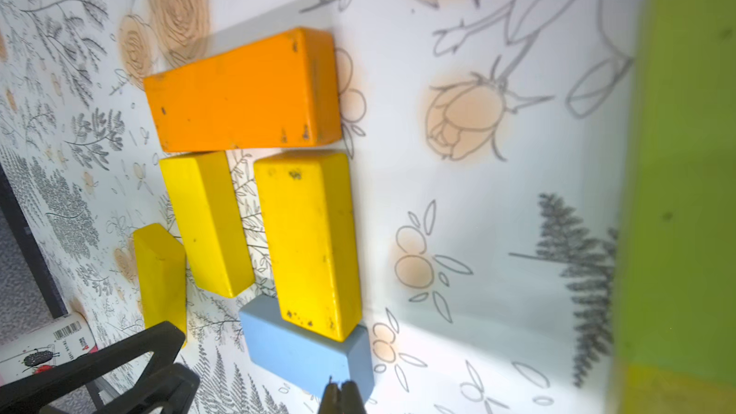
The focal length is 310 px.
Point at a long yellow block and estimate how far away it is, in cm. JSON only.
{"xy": [302, 179], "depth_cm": 9.2}
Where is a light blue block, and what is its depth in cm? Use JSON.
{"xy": [308, 359], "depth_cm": 12.1}
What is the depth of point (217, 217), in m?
0.131
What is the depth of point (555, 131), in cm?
6.6
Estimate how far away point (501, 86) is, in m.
0.069
